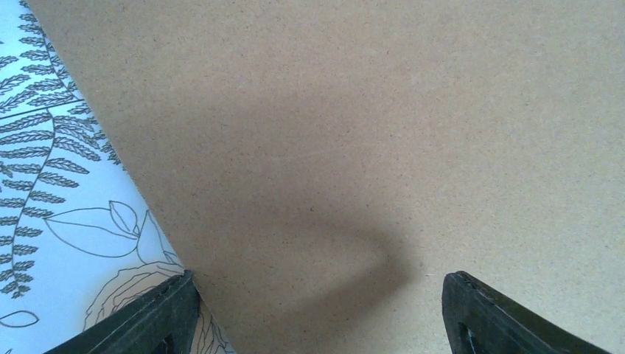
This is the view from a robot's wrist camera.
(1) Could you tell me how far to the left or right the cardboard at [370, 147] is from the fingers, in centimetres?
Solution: 1.7 cm right
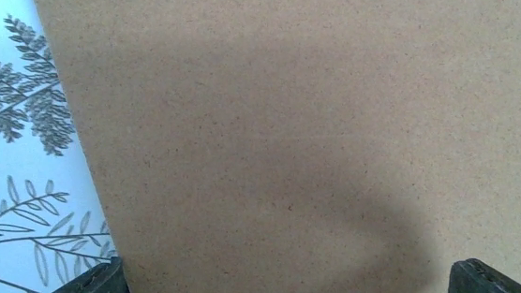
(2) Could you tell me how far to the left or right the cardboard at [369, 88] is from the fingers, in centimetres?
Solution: 2.1 cm right
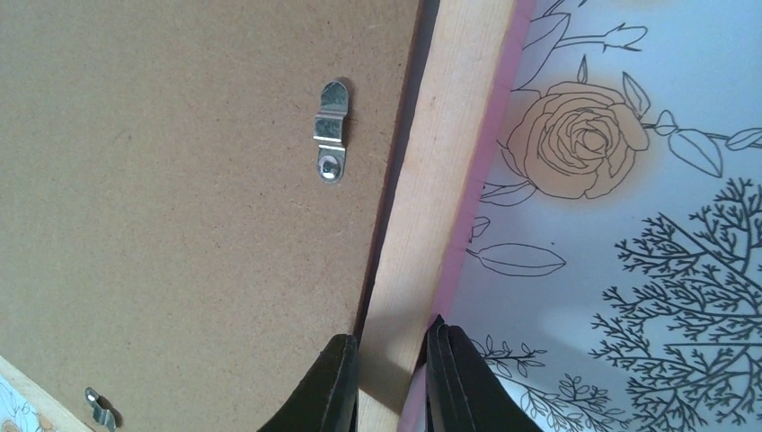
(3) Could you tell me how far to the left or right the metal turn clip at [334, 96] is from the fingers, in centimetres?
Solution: 1.6 cm left
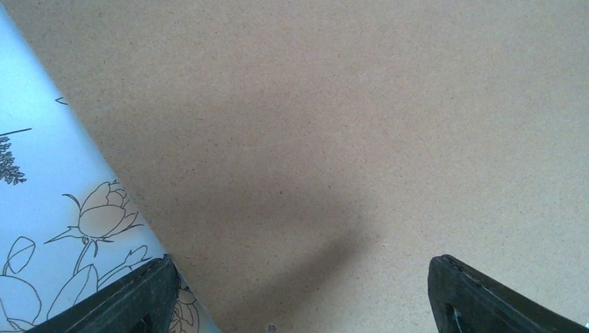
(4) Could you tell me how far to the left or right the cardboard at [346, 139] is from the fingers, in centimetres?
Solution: 1.8 cm right
